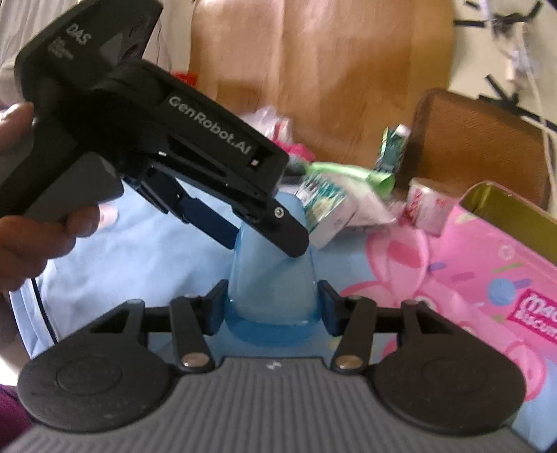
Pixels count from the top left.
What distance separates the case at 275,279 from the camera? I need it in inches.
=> That's 5.0 in.
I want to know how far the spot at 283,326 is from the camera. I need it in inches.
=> Its depth is about 4.3 in.
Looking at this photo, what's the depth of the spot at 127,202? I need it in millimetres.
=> Around 288 mm.
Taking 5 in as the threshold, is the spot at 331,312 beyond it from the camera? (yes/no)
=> No.
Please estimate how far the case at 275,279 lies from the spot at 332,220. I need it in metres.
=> Around 0.114 m.
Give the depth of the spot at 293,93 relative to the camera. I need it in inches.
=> 23.3 in, roughly.
